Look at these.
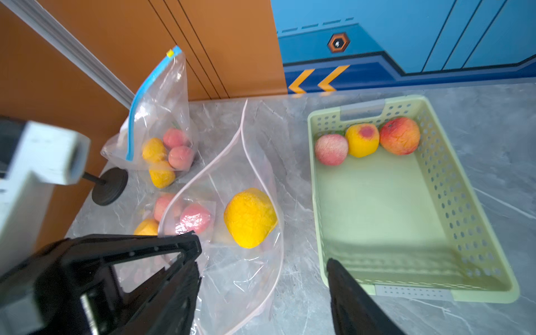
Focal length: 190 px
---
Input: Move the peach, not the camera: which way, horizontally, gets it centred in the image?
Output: Left
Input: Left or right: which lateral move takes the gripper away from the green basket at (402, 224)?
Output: Left
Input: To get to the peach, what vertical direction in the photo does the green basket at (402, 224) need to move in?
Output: Up
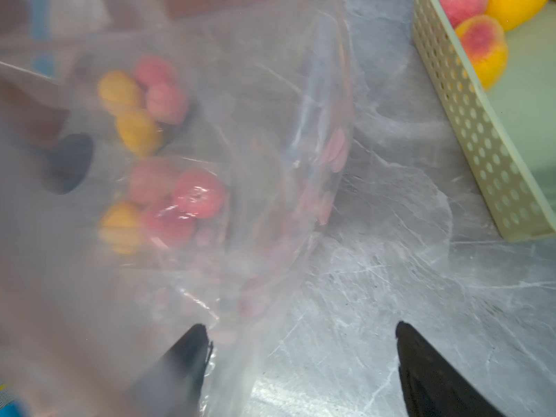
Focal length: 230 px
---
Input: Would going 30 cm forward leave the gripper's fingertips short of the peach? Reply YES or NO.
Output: NO
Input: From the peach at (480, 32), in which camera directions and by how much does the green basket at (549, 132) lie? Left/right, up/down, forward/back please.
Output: 7.8 cm right, then 8.5 cm down, then 1.2 cm forward
